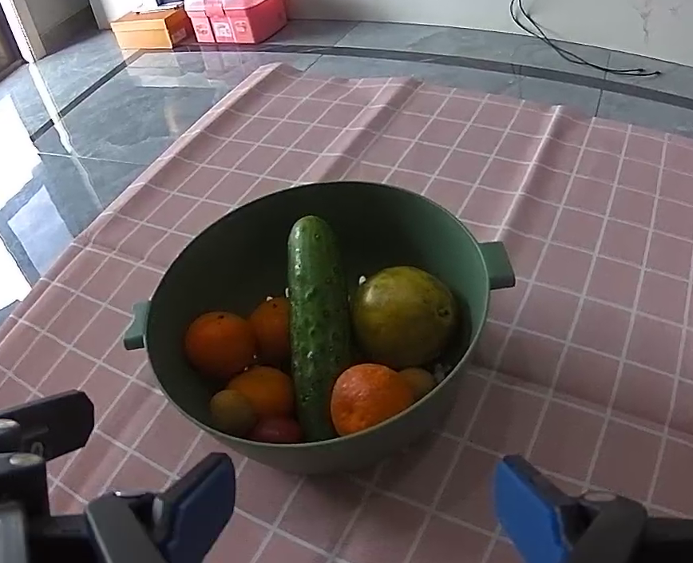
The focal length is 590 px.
Point [19, 72] from point [356, 409], distance (centimetres)? A rough figure will do. Reply in plain English. About 257 centimetres, straight-line.
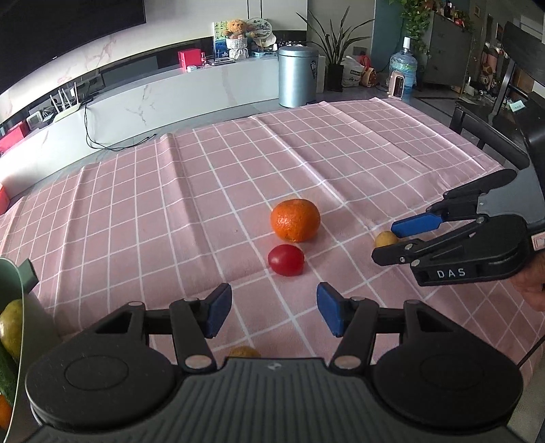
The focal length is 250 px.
Point [136, 423] from point [123, 158], distance (centimetres)? A rough figure will do. Reply in plain English. About 45 centimetres, straight-line.
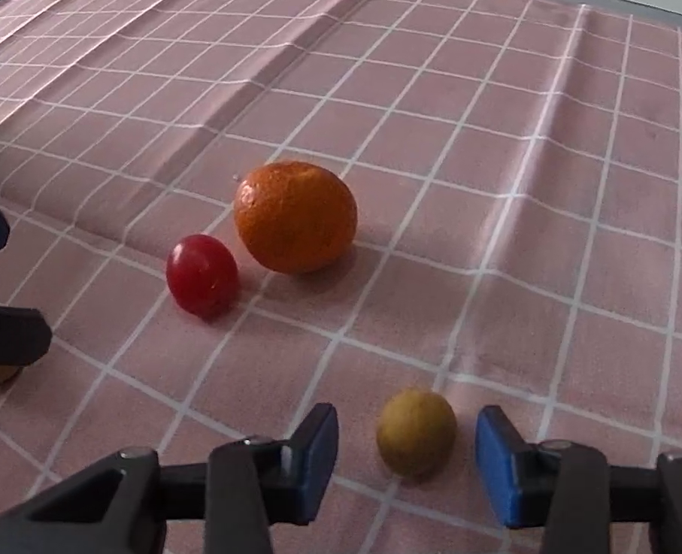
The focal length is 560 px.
Point [289, 101] from point [137, 377], distance (centimetres)? A rough figure will do. Reply in plain English. About 18 centimetres, straight-line.
